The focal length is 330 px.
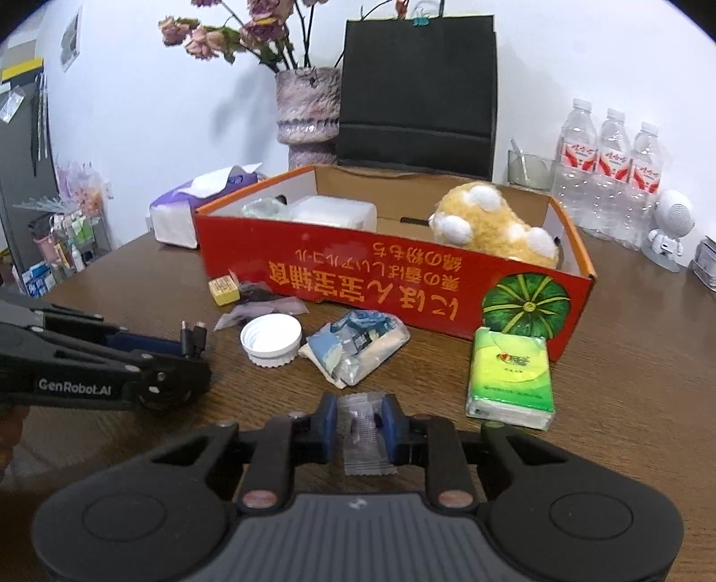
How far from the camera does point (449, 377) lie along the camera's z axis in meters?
0.206

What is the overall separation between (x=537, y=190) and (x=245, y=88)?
70.9cm

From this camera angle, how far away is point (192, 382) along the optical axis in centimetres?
17.9

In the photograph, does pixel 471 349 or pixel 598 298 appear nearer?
pixel 471 349

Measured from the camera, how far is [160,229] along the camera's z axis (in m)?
0.390

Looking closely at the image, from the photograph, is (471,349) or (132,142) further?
(132,142)

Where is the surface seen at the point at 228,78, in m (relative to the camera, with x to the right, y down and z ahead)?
(-0.341, -0.637, 0.642)

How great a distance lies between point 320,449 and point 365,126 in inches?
20.85

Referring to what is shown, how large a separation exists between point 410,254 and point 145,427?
204mm

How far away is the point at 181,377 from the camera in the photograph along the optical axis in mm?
171

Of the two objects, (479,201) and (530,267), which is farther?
(479,201)

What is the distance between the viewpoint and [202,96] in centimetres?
70.6

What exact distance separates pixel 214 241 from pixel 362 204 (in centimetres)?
15.6

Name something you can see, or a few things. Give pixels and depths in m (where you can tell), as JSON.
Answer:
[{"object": "small clear sachet", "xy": [365, 430]}, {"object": "tissue pack", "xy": [510, 376], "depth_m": 0.176}]

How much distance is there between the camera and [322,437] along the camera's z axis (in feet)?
0.307

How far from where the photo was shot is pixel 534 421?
0.162 metres

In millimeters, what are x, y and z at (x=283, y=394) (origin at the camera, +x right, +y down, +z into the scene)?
(-46, 43, 195)

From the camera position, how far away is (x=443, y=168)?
18.19 inches
